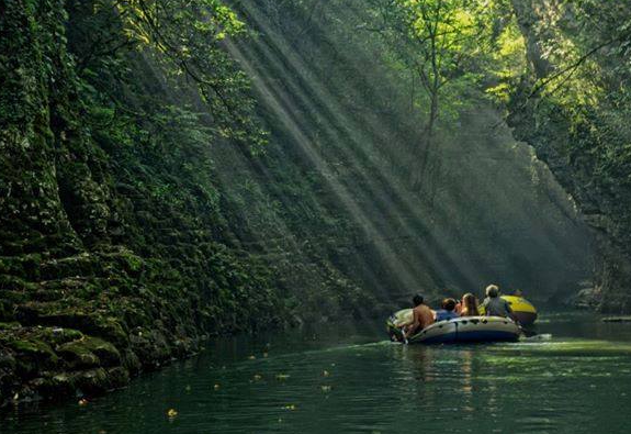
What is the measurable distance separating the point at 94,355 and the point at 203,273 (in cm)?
1277

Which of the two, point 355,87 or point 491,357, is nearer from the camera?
point 491,357

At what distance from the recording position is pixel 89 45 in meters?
25.2

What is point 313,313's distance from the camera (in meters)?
36.2

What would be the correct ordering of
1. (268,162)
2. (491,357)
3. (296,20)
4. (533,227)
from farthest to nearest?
(533,227), (296,20), (268,162), (491,357)

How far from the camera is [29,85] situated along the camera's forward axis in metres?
16.9

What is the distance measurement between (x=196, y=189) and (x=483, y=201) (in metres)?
34.8

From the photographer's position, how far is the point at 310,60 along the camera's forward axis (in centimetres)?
4866

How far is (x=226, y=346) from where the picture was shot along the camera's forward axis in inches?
915

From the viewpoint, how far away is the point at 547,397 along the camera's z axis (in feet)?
41.0

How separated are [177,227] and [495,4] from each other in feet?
59.1

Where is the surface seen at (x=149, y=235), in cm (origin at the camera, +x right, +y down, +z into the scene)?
(-440, 49, 2416)

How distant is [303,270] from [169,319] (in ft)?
53.5

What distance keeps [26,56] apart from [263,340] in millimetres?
11744

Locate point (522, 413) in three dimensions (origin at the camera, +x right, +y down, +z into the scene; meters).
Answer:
(2.53, 2.40, 11.05)

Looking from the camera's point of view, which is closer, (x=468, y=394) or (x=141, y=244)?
(x=468, y=394)

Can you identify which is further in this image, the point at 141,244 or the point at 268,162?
the point at 268,162

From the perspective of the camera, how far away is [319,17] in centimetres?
4929

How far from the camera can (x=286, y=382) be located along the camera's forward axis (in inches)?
602

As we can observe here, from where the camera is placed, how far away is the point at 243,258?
105ft

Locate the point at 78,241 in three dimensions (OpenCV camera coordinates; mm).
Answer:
(-4356, 442, 16750)

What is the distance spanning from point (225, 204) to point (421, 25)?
1885 centimetres

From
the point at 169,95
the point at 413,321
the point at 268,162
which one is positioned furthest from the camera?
the point at 268,162
